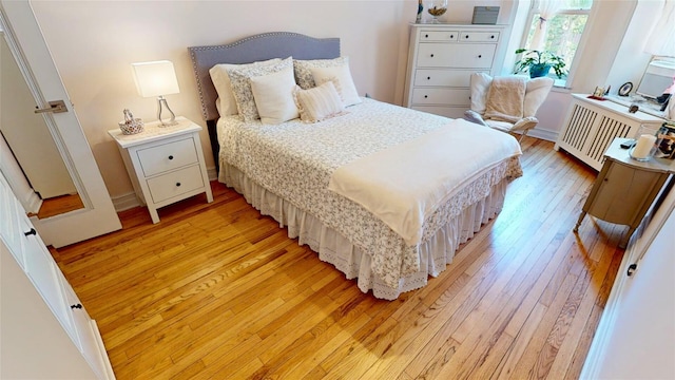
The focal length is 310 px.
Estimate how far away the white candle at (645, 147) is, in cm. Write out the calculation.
Opposite edges: (650, 134), (637, 159)
Real size ≈ 18.0 cm
Size in pixels = sqrt((650 - 637)^2 + (159 - 134)^2) = 28 px
Depth = focal length * real size / size in pixels = 310 * 18.0 / 28 = 199.3 cm
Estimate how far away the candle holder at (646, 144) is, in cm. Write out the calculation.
Opposite edges: (653, 125), (636, 160)
Real size ≈ 24.8 cm
Size in pixels = sqrt((653 - 636)^2 + (160 - 125)^2) = 39 px
Depth = focal length * real size / size in pixels = 310 * 24.8 / 39 = 197.1 cm
